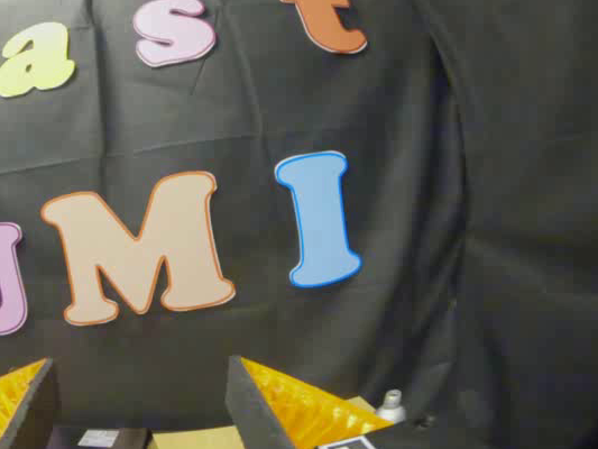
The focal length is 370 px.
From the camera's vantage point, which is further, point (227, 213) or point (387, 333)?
point (387, 333)

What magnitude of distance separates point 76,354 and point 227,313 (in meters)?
0.334

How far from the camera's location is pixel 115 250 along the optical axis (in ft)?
2.108

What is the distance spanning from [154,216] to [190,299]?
202mm

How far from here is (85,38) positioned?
671 millimetres

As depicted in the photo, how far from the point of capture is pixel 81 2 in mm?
678

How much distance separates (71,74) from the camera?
657 mm

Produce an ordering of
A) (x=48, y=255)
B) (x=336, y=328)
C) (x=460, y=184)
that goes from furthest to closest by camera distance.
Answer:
(x=460, y=184) > (x=336, y=328) > (x=48, y=255)

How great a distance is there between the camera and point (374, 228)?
2.629 ft

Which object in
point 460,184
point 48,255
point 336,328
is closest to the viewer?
point 48,255

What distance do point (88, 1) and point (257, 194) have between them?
741 millimetres

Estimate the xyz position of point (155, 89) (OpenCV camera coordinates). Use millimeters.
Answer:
(-288, -340, 700)

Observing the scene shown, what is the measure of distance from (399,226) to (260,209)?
12.66 inches

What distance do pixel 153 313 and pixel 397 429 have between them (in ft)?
2.206

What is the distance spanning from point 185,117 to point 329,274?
1.565 feet

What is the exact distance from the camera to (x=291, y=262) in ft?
2.450

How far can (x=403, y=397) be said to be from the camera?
0.864 metres

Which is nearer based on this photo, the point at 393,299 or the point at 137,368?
the point at 137,368

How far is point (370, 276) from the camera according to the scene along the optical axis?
79.2 centimetres

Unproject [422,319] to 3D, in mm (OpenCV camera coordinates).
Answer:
(325, 255, 853)

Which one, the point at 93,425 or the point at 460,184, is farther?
the point at 460,184

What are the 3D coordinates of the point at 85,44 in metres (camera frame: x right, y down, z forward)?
(-0.462, -0.508, 0.670)

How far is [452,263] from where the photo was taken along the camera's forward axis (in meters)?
0.882
